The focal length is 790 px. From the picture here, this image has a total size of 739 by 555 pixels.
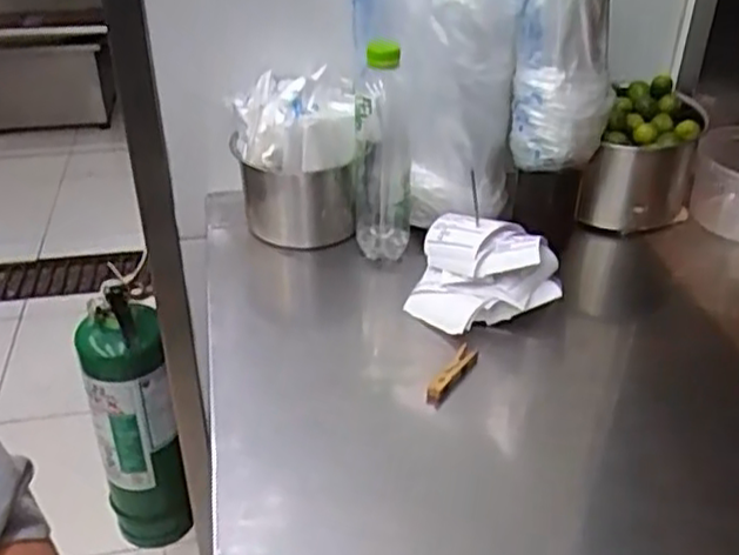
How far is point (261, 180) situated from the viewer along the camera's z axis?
822 mm

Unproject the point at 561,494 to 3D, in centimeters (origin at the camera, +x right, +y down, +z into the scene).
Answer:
(15.8, 17.8, 64.8)

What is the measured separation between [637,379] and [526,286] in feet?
0.618

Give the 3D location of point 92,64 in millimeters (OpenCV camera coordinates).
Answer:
(-954, -734, 2743)

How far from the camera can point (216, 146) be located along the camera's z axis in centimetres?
95.4

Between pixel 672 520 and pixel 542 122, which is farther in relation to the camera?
pixel 542 122

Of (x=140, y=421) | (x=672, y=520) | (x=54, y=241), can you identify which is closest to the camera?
(x=672, y=520)

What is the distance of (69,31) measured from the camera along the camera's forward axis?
102.92 inches

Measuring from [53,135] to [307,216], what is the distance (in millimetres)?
2134

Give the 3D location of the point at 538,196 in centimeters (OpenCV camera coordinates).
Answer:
(18.3, -8.7, 85.4)

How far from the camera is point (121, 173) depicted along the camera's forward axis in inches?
94.59

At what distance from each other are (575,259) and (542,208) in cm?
8.1

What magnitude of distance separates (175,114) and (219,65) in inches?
3.42

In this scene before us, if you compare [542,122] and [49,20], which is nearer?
[542,122]

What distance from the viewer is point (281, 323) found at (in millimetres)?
884

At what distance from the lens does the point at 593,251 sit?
90.4 centimetres

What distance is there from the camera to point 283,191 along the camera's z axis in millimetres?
820

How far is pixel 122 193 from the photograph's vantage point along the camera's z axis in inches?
93.17

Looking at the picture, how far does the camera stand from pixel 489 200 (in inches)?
34.29

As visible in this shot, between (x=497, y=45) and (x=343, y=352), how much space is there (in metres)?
0.349

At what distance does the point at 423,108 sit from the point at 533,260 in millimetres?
187

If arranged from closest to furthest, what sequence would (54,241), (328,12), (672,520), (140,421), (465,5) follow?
(672,520)
(465,5)
(328,12)
(140,421)
(54,241)
